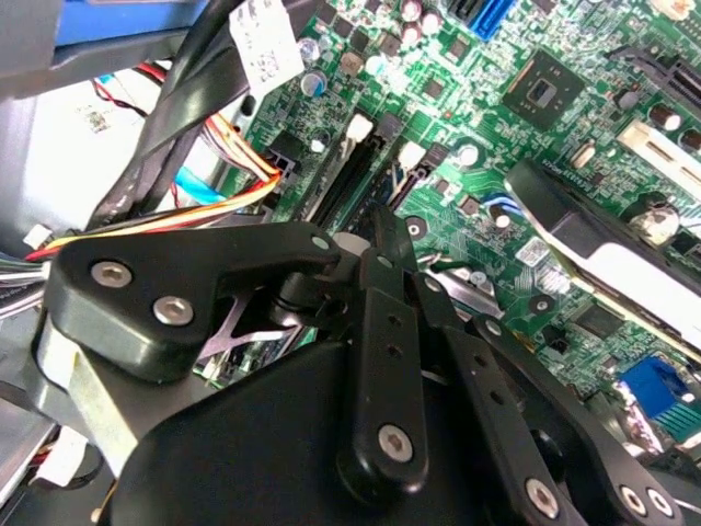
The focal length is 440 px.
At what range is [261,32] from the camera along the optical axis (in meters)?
0.089

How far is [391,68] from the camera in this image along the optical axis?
0.511ft

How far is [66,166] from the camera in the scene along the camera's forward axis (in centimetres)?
20.1

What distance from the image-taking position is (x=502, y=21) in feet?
0.475

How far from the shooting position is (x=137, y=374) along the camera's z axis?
7.1 cm

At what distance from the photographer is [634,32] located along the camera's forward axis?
0.475 ft

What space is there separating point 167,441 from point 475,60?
15.1 centimetres

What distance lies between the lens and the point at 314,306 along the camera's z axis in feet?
0.373

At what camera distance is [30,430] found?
0.162m

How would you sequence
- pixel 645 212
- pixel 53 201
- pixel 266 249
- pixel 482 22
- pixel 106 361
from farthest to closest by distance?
pixel 53 201 > pixel 645 212 > pixel 482 22 > pixel 266 249 > pixel 106 361

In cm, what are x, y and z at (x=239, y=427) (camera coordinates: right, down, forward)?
(-1.6, 2.5, 6.3)

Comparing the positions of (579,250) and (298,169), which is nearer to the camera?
(579,250)

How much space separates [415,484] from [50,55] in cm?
8.1

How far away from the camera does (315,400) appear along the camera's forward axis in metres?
0.075

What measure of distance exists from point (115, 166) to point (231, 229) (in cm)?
12.8

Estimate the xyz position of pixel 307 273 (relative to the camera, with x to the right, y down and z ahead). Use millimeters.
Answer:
(-11, 4, 113)

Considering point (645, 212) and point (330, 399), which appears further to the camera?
point (645, 212)

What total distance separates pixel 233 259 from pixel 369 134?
8.0 cm

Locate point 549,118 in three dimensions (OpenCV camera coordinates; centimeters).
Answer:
(7.5, -5.3, 16.2)

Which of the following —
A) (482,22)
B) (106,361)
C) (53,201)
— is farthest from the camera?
(53,201)

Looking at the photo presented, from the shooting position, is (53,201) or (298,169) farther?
(53,201)

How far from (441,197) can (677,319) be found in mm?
91

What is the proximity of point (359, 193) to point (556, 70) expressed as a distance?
85mm
